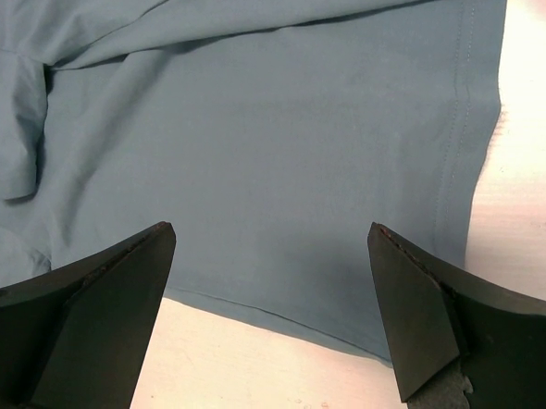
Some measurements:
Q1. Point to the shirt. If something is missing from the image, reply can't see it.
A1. (268,122)

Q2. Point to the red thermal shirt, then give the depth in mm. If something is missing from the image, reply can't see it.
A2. can't see it

